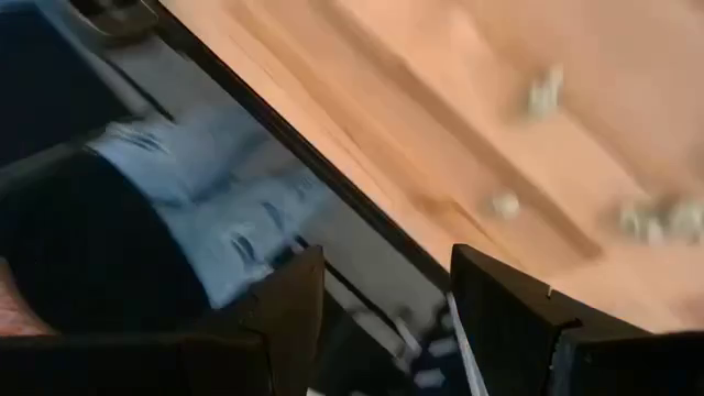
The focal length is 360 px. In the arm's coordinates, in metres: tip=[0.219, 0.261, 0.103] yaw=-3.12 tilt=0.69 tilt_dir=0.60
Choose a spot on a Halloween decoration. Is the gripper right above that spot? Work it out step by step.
Halloween decoration: pixel (546, 90)
Where the gripper would land: (501, 120)
Offset right in the picture ≈ 0.015 m
Offset up in the picture ≈ 0.021 m
Picture right, in the arm's axes = (cos(yaw), sin(yaw)) = (cos(-3.12), sin(-3.12)) = (-1.000, -0.022)
Picture up, in the arm's axes = (-sin(yaw), cos(yaw)) = (0.022, -1.000)
Move = offset right × picture right + offset up × picture up = 0.015 × (-1.000, -0.022) + 0.021 × (0.022, -1.000) = (-0.015, -0.021) m
New position = tip + move = (0.219, 0.261) + (-0.015, -0.021) = (0.204, 0.240) m
Length of the move = √((-0.015)² + (-0.021)²) = 0.026 m
Lined up (within 0.02 m)? 0.026 ≥ 0.02, so no
